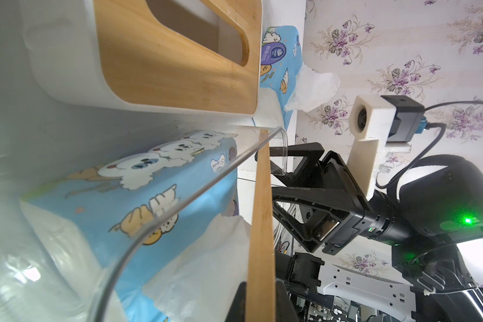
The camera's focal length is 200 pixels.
| distance from fingertips to the purple label | 0.324 metres |
